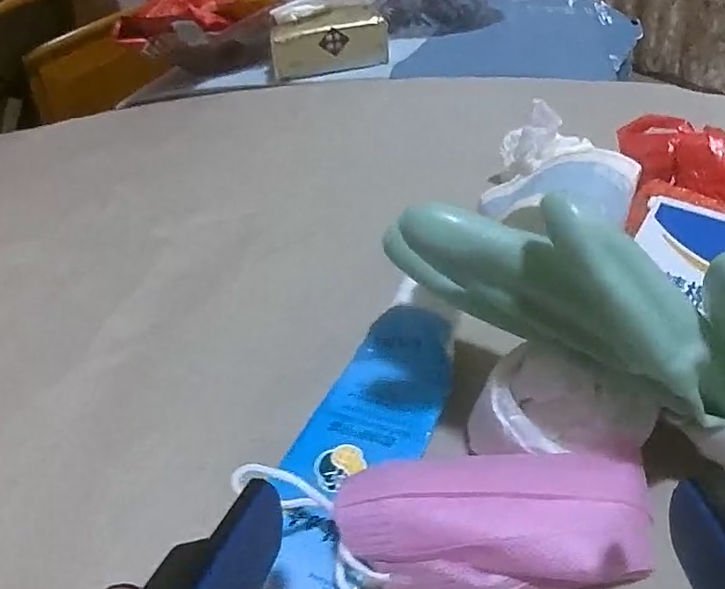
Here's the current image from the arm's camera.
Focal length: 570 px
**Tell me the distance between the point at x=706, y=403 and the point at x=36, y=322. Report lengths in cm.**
about 33 centimetres

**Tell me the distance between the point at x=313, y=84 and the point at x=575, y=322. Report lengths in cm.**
about 46 centimetres

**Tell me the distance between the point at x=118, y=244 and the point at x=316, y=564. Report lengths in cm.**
about 26 centimetres

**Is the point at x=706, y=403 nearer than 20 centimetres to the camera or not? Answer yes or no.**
yes

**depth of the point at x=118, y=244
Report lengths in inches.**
about 14 inches

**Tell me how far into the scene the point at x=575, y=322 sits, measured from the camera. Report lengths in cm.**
about 14 centimetres

